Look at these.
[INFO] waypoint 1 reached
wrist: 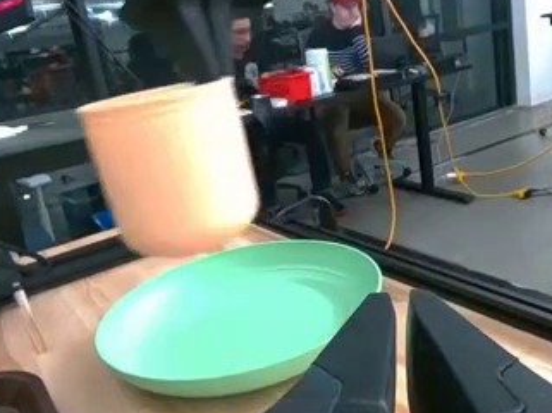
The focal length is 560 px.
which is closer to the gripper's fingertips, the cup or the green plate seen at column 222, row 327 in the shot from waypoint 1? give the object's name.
The cup
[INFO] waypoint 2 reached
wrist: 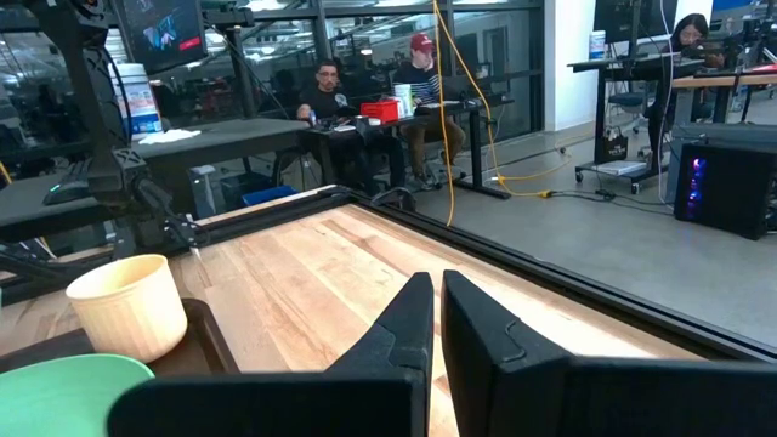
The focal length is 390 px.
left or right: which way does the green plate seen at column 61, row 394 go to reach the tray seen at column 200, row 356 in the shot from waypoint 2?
Right
